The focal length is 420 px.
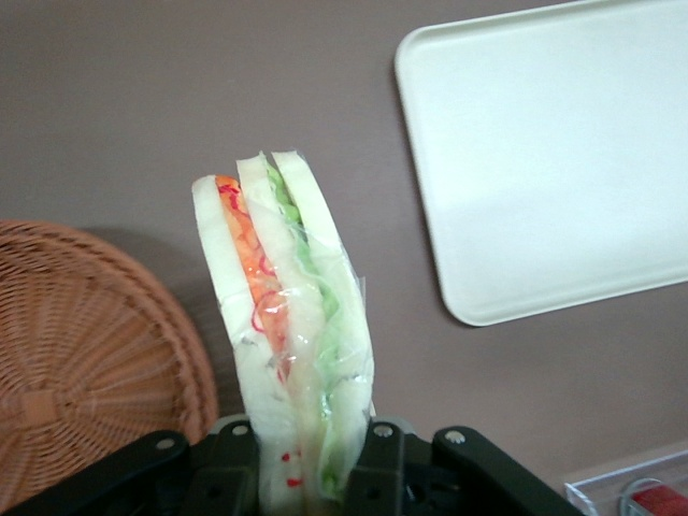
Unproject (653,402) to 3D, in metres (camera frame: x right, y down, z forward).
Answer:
(0.281, 0.128, 0.381)

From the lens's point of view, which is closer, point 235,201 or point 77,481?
point 77,481

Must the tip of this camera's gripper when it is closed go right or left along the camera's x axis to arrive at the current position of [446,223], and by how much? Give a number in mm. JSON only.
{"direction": "right", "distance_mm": 100}

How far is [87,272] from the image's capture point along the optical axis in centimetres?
32.6

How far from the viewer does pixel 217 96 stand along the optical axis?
0.36 metres

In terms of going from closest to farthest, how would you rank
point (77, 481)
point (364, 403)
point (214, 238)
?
1. point (77, 481)
2. point (364, 403)
3. point (214, 238)

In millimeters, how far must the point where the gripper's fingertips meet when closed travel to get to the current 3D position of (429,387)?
229

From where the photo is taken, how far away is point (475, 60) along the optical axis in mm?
371

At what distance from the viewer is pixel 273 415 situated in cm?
12.0

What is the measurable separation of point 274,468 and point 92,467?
44mm

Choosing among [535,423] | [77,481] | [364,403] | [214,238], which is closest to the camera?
[77,481]

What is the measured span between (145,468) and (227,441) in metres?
0.02

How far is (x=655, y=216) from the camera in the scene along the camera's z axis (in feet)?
1.25

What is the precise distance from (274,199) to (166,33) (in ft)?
0.94

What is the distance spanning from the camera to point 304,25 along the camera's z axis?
365 millimetres

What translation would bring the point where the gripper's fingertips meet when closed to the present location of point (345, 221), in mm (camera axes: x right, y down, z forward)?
(11, -89, 202)

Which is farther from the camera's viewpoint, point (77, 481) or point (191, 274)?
point (191, 274)

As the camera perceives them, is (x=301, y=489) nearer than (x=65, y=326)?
Yes

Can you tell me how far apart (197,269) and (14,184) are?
16.7 centimetres

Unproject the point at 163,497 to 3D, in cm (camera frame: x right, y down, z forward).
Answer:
(-4.6, 5.8, 10.3)

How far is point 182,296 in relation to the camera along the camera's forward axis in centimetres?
35.4

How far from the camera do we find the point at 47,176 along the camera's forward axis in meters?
0.35

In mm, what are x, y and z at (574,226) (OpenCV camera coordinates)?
(206, -34, 375)

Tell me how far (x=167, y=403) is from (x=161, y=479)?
0.26m

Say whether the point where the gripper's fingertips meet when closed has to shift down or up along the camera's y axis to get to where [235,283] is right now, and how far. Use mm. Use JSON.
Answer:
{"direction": "up", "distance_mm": 46}

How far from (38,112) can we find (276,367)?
0.36 m

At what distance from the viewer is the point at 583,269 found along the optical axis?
0.38 m
